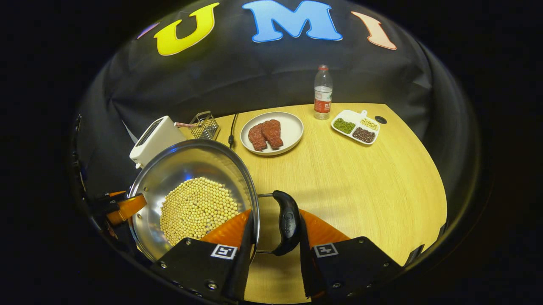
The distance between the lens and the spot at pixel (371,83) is 0.405 m.
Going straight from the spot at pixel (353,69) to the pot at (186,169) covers 0.682 m.
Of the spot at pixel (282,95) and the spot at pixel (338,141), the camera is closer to the spot at pixel (338,141).
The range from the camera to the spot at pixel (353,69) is 0.376 m.
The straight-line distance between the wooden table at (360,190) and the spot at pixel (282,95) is 0.494 m.
